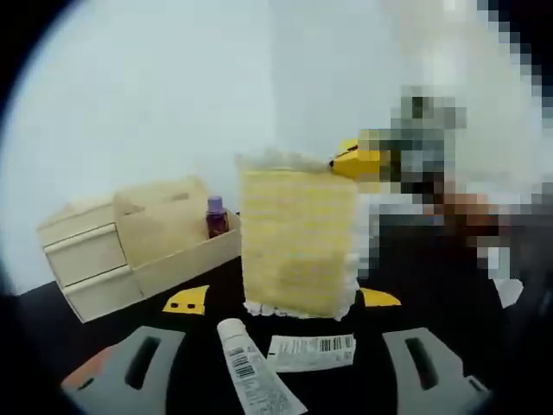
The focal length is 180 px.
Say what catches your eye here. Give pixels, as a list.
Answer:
- yellow cloth (298, 241)
- counter (432, 286)
- drawer box (130, 251)

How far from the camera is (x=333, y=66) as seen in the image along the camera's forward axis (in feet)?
1.534

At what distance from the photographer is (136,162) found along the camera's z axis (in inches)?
12.70

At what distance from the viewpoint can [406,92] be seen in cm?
36.1

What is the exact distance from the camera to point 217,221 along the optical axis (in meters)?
0.306

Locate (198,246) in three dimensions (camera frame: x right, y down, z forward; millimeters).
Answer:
(-124, 59, 254)

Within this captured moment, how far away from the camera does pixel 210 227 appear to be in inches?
12.06

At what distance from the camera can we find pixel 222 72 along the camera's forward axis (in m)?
0.458

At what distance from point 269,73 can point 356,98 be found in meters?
0.385

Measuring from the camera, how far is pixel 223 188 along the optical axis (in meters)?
0.544

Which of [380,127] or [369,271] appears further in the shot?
[380,127]

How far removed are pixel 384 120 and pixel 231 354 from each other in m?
0.612

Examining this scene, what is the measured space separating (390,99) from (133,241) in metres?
0.704

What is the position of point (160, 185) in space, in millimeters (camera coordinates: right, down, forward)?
(-283, -53, 365)

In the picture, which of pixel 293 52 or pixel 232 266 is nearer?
pixel 232 266

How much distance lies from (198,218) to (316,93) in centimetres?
54.7

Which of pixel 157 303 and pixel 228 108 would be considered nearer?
pixel 157 303

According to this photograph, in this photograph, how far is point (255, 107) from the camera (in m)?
0.592
